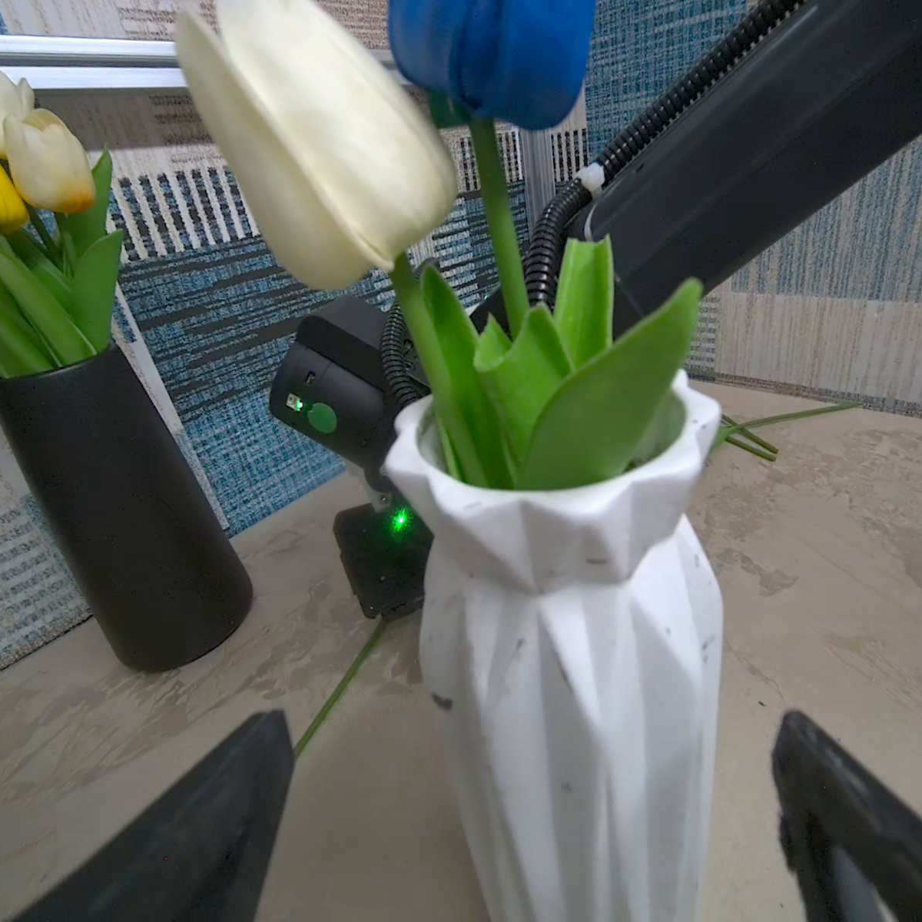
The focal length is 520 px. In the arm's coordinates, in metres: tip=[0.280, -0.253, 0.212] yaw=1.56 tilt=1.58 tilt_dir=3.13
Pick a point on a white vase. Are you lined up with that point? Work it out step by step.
White vase: at (567, 638)
Spot straight below the gripper: below the picture
Error right in the picture ≈ 0.011 m
Error up in the picture ≈ 0.012 m
Picture right, in the arm's axes = (cos(yaw), sin(yaw)) = (cos(1.56), sin(1.56)) = (0.011, 1.000)
Picture up, in the arm's axes = (-sin(yaw), cos(yaw)) = (-1.000, 0.011)
Move = error right × picture right + error up × picture up = 0.011 × (0.011, 1.000) + 0.012 × (-1.000, 0.011) = (-0.012, 0.011) m
Target = tip + move = (0.280, -0.253) + (-0.012, 0.011) = (0.268, -0.242) m
Length of the move = √((-0.012)² + 0.011²) = 0.016 m
Lined up (within 0.02 m)? 0.016 < 0.02, so yes
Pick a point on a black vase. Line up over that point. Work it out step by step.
Black vase: at (121, 512)
Spot straight below the gripper: below the picture
Error right in the picture ≈ -0.271 m
Error up in the picture ≈ 0.226 m
Picture right, in the arm's axes = (cos(yaw), sin(yaw)) = (cos(1.56), sin(1.56)) = (0.011, 1.000)
Picture up, in the arm's axes = (-sin(yaw), cos(yaw)) = (-1.000, 0.011)
Move = error right × picture right + error up × picture up = -0.271 × (0.011, 1.000) + 0.226 × (-1.000, 0.011) = (-0.229, -0.269) m
Target = tip + move = (0.280, -0.253) + (-0.229, -0.269) = (0.051, -0.522) m
Length of the move = √((-0.229)² + (-0.269)²) = 0.353 m
Lined up before moving (within 0.02 m)? 0.353 ≥ 0.02, so no
